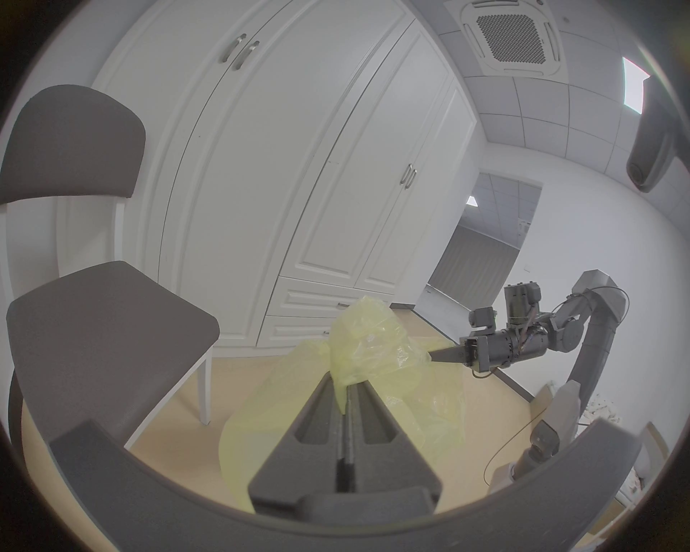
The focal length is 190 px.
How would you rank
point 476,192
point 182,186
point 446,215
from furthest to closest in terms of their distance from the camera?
point 476,192 → point 446,215 → point 182,186

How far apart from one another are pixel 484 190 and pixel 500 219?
1314 mm

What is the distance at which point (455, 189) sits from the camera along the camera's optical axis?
2.096m

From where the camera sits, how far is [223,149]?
38.0 centimetres

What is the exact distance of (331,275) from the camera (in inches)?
32.10

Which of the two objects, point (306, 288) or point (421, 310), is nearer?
point (306, 288)

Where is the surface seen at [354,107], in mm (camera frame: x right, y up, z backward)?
(31, 581, -500)

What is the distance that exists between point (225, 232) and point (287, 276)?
274mm

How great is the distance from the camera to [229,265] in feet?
1.786

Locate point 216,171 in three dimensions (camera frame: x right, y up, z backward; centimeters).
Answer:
(-34.9, 28.4, -39.9)

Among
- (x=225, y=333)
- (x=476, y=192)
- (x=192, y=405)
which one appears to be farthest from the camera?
(x=476, y=192)

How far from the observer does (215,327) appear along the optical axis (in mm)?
320

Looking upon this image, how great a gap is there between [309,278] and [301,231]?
20.3cm

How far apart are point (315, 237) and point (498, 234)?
20.858 ft

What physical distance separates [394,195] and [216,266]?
76.8cm

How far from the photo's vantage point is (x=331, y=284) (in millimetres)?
833

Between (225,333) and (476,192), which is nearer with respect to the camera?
(225,333)

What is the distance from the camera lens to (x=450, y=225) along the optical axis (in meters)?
2.417

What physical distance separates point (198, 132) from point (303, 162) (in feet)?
1.044

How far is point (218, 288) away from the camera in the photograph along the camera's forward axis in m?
0.555

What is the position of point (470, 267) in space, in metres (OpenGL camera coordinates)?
(3.757, 0.283, -4.942)

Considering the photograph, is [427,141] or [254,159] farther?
[427,141]

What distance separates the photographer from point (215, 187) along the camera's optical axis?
41.9 cm
